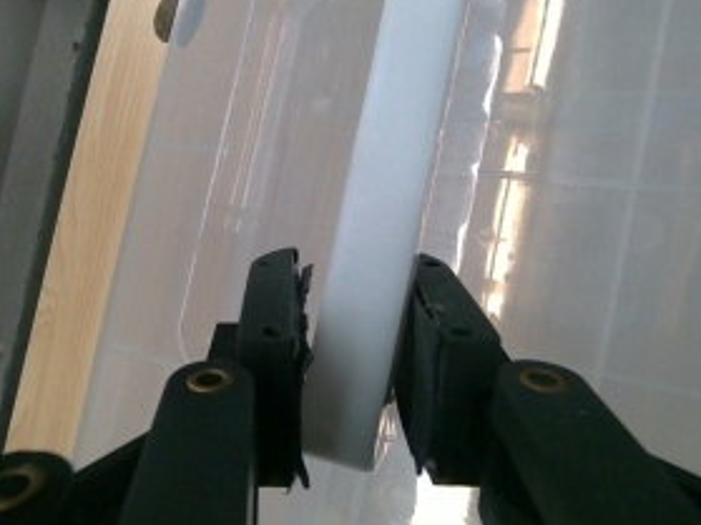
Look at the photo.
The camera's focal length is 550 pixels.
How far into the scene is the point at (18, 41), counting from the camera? 147.5 centimeters
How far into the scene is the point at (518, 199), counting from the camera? 29.5 centimeters
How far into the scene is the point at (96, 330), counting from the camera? 40.3 centimeters
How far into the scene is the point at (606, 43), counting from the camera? 28.8 centimeters
